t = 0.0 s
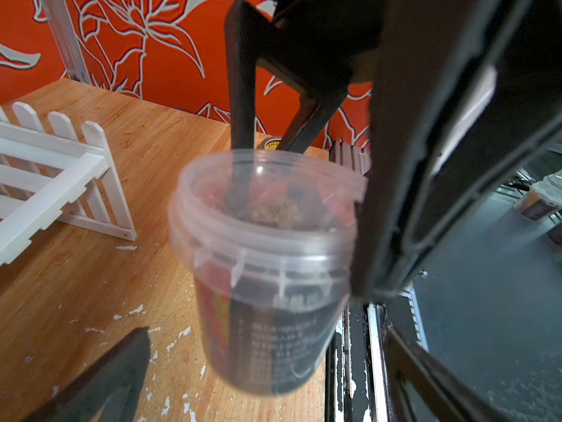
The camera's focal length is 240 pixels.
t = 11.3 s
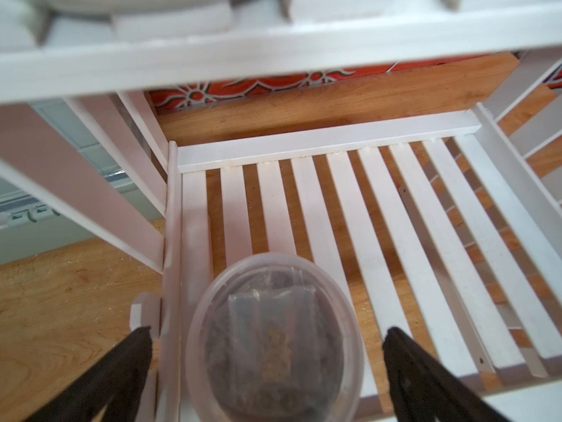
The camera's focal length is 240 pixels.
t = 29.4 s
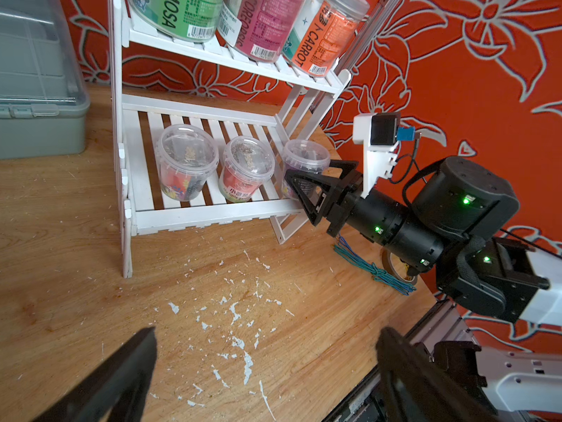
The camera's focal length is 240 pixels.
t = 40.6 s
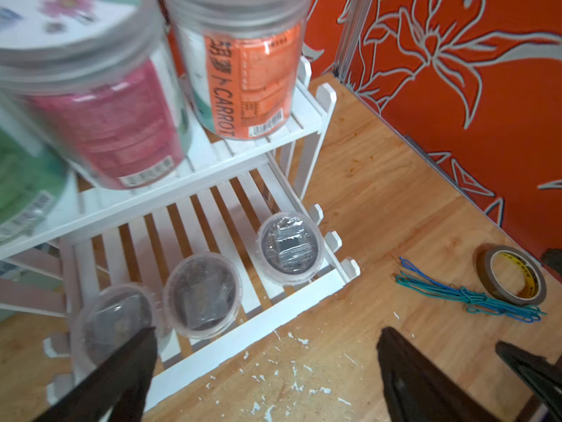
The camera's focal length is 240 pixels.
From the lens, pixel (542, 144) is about 45.4 centimeters away.
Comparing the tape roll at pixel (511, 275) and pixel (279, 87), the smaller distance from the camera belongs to pixel (279, 87).
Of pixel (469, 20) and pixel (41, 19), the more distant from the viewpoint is pixel (469, 20).
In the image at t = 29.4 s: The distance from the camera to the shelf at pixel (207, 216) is 29.3 centimeters.
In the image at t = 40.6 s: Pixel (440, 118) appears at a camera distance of 57.5 centimeters.
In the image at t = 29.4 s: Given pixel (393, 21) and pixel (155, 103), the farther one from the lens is pixel (393, 21).
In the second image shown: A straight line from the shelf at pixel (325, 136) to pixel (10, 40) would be 20.1 centimeters long.
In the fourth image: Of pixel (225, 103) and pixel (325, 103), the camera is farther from pixel (325, 103).
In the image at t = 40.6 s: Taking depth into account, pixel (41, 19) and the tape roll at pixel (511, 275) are 66.2 centimeters apart.
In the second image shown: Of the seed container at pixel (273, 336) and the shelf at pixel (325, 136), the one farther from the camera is the shelf.
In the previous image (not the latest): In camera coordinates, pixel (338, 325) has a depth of 47.9 centimeters.
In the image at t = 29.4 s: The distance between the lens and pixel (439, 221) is 26.9 centimeters.
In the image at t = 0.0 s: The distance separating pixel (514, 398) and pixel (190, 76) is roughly 81.0 centimeters.
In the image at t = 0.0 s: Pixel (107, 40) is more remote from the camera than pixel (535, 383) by 23.1 centimeters.
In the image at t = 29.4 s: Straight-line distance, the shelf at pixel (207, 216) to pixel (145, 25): 19.0 centimeters.
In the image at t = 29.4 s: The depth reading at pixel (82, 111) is 31.6 centimeters.
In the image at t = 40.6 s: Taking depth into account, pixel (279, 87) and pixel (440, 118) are 57.6 centimeters apart.
